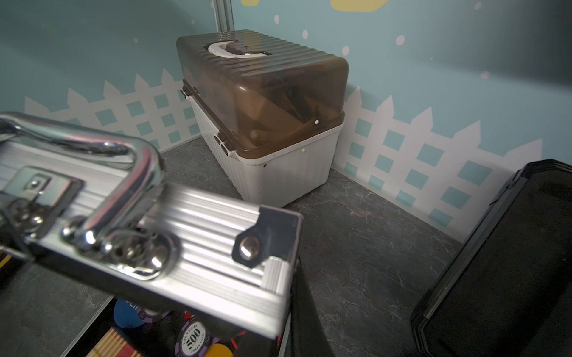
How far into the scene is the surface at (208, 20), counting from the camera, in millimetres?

approximately 512 millimetres

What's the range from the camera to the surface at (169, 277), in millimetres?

approximately 72 millimetres

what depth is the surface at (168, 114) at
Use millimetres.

approximately 537 millimetres

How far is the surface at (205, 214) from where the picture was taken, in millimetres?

approximately 85 millimetres

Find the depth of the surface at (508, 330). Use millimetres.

approximately 175 millimetres

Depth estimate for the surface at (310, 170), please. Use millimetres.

approximately 345 millimetres

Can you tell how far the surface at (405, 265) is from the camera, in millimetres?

approximately 291 millimetres

